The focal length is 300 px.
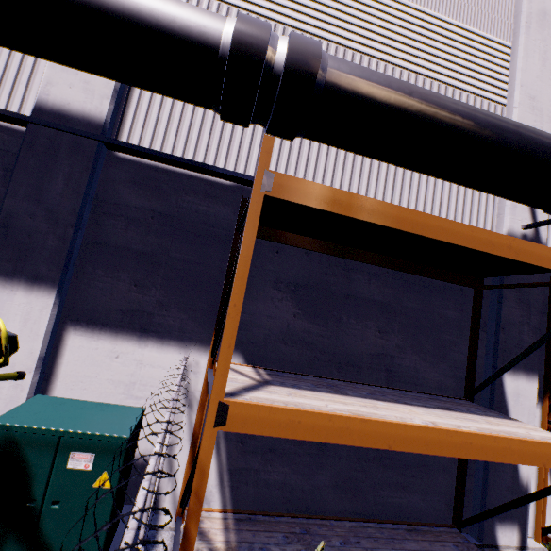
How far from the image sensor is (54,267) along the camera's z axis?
3962mm

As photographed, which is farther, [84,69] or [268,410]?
[84,69]

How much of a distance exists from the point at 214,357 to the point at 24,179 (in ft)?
11.7

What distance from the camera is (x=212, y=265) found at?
4660 millimetres

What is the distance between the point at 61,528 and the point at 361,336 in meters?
4.42

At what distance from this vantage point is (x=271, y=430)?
2.77 meters

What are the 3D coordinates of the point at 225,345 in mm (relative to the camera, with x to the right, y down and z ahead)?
(-453, 634, 2732)

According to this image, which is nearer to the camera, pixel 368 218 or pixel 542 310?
pixel 368 218

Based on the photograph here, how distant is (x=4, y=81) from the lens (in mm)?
4176

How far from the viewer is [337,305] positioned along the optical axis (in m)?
5.08

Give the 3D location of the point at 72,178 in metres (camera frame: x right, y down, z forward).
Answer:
(-2.84, -1.35, 4.09)

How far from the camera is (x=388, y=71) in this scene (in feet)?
18.7

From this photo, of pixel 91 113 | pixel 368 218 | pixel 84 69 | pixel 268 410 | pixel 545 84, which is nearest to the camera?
pixel 268 410

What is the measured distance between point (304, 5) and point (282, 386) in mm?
6487

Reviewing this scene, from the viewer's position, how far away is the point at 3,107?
4148 millimetres

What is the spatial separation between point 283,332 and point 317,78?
3.50 metres

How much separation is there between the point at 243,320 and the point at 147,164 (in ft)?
9.25

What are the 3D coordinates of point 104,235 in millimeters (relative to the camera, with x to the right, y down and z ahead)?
(-2511, -591, 4329)

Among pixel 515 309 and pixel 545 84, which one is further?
pixel 545 84

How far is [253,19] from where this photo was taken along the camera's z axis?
11.2 feet

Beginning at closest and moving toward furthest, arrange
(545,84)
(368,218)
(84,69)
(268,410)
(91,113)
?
(268,410)
(368,218)
(84,69)
(91,113)
(545,84)

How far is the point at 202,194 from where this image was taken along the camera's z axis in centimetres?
471

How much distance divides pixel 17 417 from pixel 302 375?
3.45 meters
